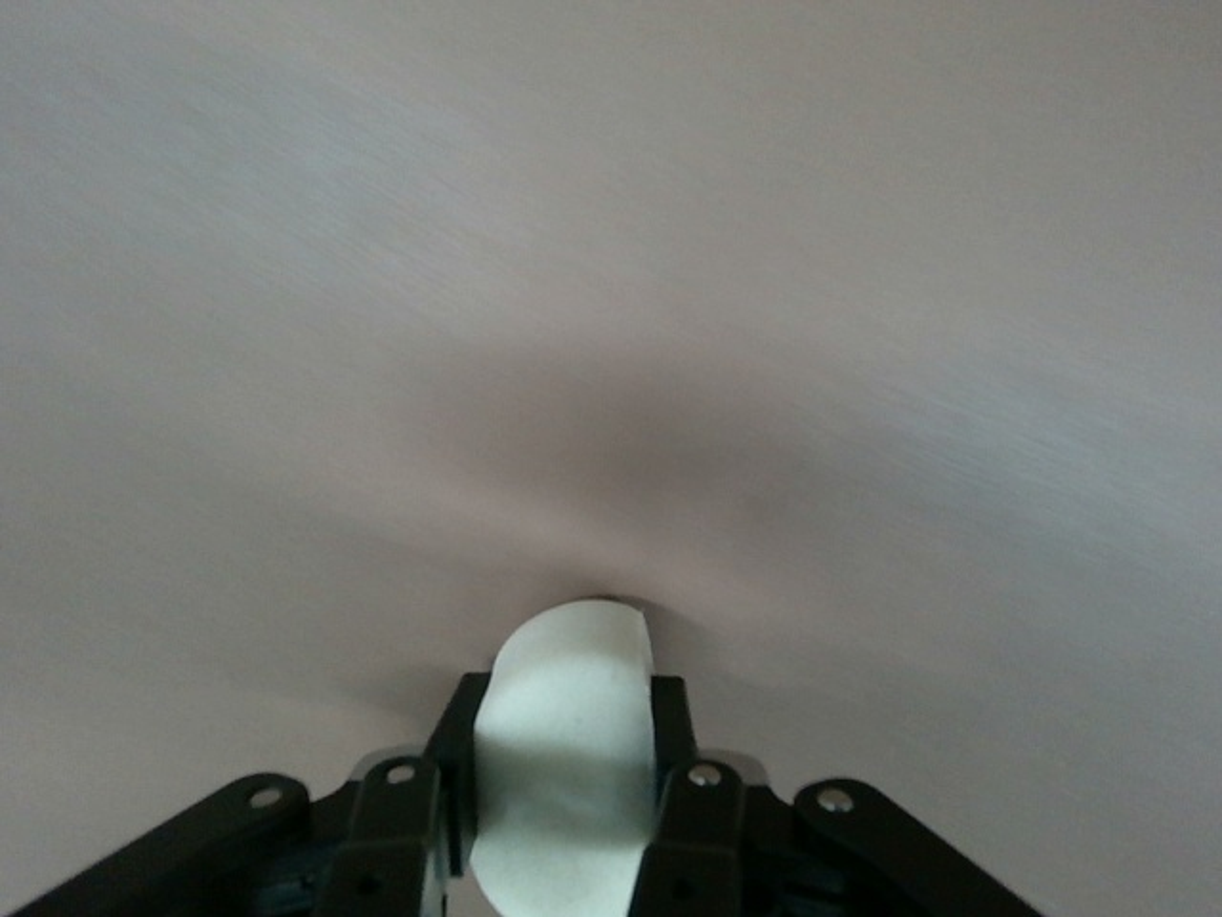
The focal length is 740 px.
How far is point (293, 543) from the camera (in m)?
0.15
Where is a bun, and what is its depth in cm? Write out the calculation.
Location: (566, 671)
Opposite edges: (476, 758), (655, 758)
Span in the image = 655 - 476 = 179 px
Real span ≈ 3.2 cm
Distance = focal length · real span / span in the image = 740 · 3.2 / 179 = 13.2 cm
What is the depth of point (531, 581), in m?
0.16
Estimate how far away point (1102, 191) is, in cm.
14.3
